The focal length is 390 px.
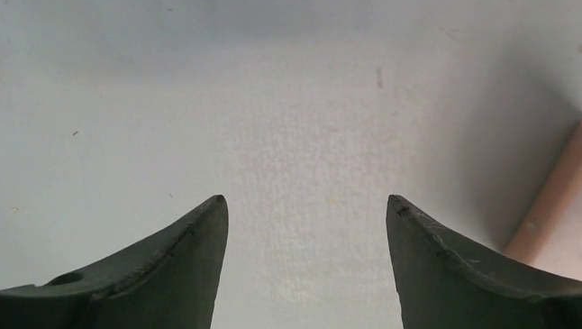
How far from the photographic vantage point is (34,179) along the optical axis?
0.21 m

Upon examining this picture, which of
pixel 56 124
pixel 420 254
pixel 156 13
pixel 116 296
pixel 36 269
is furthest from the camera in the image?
pixel 36 269

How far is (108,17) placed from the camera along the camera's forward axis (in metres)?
0.17

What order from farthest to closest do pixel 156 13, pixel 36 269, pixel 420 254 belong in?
pixel 36 269 → pixel 156 13 → pixel 420 254

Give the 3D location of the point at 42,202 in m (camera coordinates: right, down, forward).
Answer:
(-0.134, 0.020, 0.215)

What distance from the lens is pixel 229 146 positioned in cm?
20.3

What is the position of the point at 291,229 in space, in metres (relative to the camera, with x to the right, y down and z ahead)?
(0.001, 0.039, 0.232)

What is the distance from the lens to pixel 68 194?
21.3 cm

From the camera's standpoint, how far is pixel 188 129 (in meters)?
0.20

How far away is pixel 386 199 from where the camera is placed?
0.23 m

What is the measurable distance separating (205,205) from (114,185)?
0.334 feet

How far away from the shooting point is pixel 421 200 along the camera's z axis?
22.7cm

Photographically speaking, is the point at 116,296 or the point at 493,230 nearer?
the point at 116,296

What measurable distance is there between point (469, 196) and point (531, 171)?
0.126 ft

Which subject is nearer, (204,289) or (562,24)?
(204,289)

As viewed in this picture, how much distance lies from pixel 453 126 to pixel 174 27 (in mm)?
148

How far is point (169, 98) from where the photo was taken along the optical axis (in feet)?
0.62

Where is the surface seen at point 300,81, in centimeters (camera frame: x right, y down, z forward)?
(0.5, -4.0, 18.8)

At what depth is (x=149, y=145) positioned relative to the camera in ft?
0.66

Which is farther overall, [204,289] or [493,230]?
[493,230]

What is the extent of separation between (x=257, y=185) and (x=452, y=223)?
124mm

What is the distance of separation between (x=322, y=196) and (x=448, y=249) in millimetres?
133

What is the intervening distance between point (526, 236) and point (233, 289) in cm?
18.9
